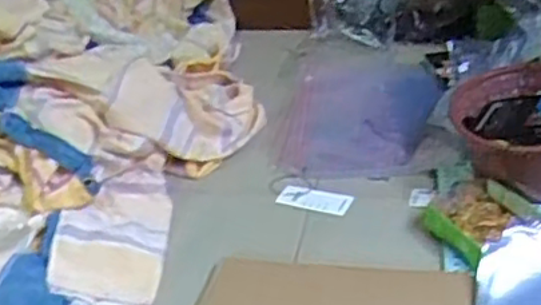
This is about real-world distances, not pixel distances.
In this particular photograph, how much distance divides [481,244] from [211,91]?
0.438 metres

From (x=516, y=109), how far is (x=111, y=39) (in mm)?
532

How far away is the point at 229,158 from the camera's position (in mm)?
990

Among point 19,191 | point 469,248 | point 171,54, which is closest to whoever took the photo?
point 469,248

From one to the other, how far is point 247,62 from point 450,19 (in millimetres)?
328

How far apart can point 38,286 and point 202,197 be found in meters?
0.222

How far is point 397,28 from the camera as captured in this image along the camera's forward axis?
3.929 feet

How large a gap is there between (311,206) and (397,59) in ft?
1.312

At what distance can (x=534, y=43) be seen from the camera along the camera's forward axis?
0.963 metres

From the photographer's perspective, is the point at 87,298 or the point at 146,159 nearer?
the point at 87,298

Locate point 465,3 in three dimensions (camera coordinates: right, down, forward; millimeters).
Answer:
(291, -223, 1116)

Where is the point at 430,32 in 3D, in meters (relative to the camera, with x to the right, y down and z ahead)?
(0.251, -0.187, 1.175)

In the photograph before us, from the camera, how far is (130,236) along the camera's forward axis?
2.796 feet

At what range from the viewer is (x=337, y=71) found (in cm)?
109.6

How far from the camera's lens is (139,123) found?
92.3 centimetres

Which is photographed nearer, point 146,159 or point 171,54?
point 146,159

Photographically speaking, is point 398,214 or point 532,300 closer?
point 532,300

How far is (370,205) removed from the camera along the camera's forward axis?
0.920m

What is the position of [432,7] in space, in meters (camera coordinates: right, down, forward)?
(0.252, -0.226, 1.166)

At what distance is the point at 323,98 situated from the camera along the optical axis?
3.457 ft

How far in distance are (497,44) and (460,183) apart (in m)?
0.236

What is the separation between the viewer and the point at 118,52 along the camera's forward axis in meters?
0.963

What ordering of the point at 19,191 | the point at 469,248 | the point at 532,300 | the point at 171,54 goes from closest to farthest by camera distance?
the point at 532,300 < the point at 469,248 < the point at 19,191 < the point at 171,54
